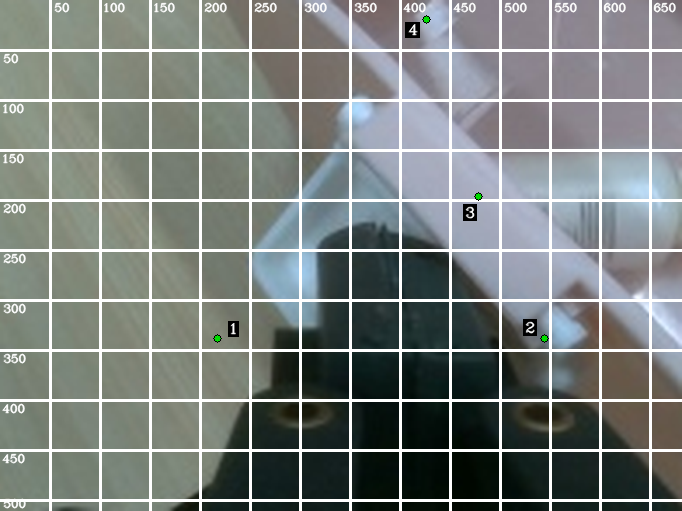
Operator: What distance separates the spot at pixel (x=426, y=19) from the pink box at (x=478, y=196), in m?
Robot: 0.182 metres.
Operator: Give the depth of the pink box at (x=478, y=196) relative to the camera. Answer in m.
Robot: 0.081 metres.
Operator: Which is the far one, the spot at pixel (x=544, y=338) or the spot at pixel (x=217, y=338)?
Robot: The spot at pixel (x=217, y=338).
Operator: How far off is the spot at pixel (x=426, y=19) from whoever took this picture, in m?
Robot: 0.248 metres.
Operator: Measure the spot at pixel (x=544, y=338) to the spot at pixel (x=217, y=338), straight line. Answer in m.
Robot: 0.151 metres.
